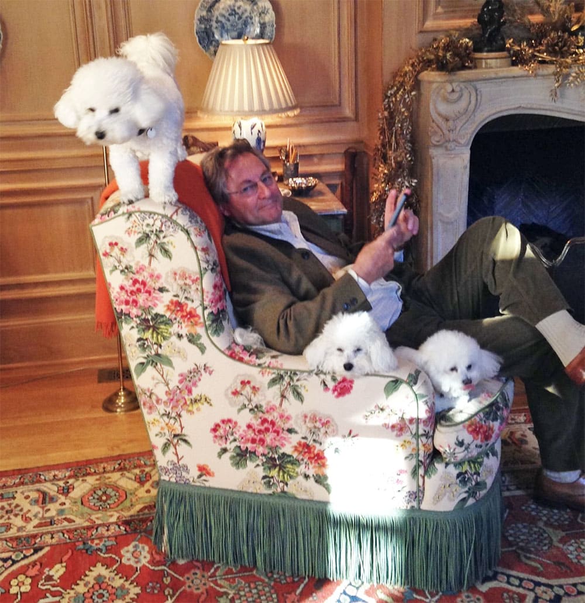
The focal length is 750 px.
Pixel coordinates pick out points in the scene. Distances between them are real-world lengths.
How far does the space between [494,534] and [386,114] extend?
63.9 inches

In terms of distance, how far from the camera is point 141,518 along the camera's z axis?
2.14 metres

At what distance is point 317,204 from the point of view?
2707mm

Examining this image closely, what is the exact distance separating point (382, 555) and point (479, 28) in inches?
78.5

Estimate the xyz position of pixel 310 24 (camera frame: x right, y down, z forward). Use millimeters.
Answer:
(70, -1088, 2953)

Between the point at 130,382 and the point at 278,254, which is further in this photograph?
the point at 130,382

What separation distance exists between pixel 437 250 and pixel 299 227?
3.11 ft

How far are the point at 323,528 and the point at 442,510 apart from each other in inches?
11.4

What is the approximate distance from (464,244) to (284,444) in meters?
0.78

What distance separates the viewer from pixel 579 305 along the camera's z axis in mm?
2676

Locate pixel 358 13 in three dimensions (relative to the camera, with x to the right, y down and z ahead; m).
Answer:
(0.26, -1.14, 2.97)

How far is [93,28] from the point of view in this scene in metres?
2.77

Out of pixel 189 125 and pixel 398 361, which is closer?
pixel 398 361

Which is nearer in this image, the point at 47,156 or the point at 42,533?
the point at 42,533

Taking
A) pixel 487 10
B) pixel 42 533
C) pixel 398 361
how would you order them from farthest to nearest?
pixel 487 10
pixel 42 533
pixel 398 361

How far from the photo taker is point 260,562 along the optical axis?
6.20ft

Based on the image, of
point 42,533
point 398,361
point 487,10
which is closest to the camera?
point 398,361

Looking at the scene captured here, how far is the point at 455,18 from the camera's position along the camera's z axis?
286cm

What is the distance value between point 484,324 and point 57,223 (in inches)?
70.7

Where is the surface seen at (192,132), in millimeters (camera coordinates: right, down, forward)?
(-397, -673, 2998)

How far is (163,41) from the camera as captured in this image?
68.8 inches

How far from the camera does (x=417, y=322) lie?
6.73 ft

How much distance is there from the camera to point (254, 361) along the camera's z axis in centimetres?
173
